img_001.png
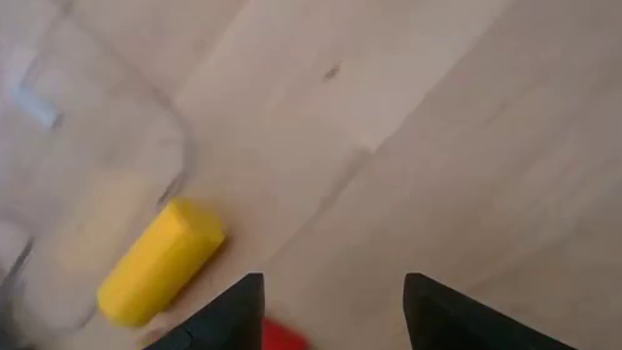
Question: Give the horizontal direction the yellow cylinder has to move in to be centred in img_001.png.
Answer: right

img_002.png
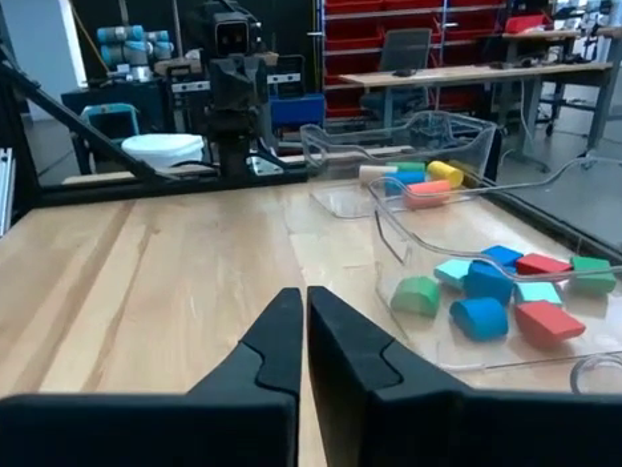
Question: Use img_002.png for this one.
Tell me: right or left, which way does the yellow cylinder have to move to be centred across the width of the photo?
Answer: left

